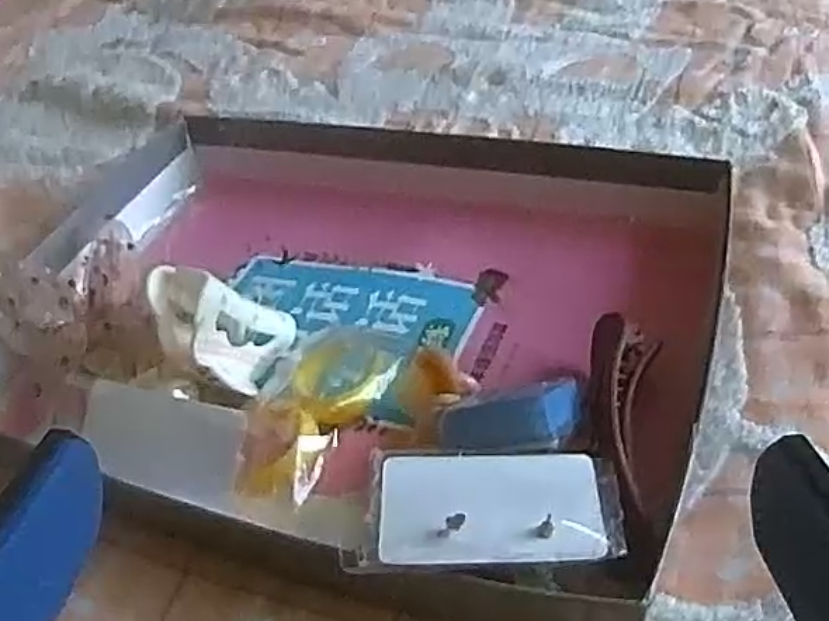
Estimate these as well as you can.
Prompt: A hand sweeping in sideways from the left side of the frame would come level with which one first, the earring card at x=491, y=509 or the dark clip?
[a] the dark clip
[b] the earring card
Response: b

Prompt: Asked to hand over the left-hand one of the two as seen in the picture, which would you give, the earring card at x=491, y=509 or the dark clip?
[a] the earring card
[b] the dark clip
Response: a

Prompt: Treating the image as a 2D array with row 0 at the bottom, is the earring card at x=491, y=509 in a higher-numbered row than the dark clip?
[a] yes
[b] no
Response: b

